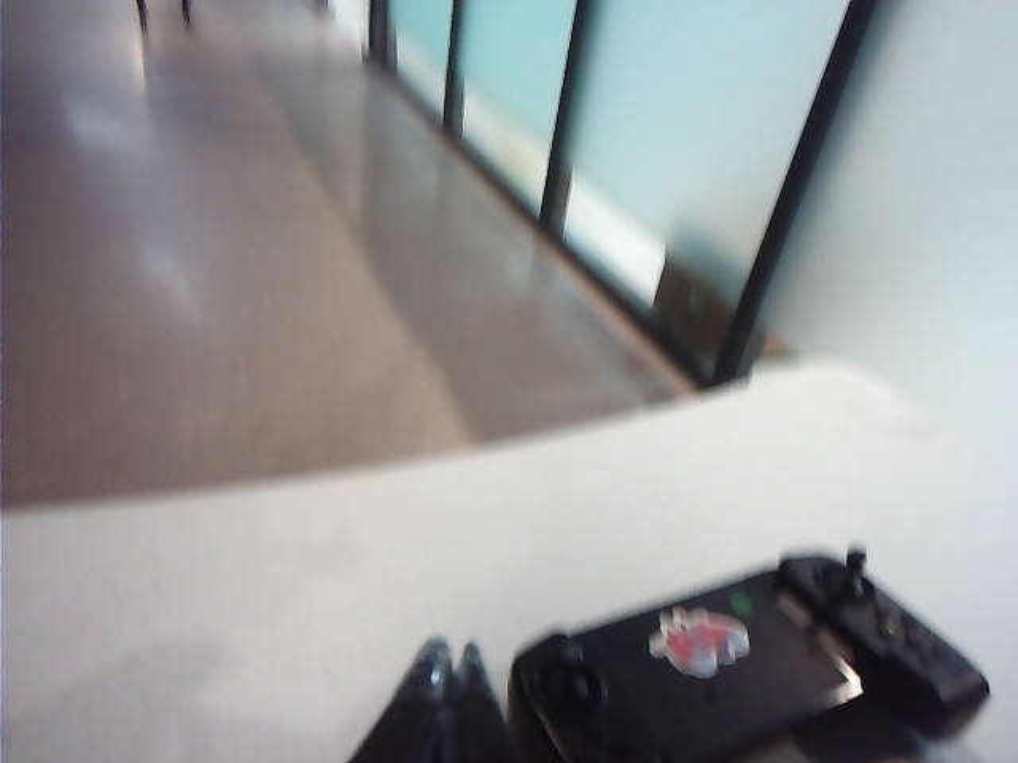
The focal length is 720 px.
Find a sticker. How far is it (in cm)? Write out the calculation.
Location: (697, 639)
Opposite edges: (658, 632), (745, 655)
Size in the image = √((745 - 658)² + (655 - 632)²) = 90 px
Physical size ≈ 4.2 cm
Distance from the camera = focal length × physical size / size in the image = 720 × 4.2 / 90 = 33.6 cm
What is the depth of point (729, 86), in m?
1.83
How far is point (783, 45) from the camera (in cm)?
166.6
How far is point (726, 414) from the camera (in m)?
0.58
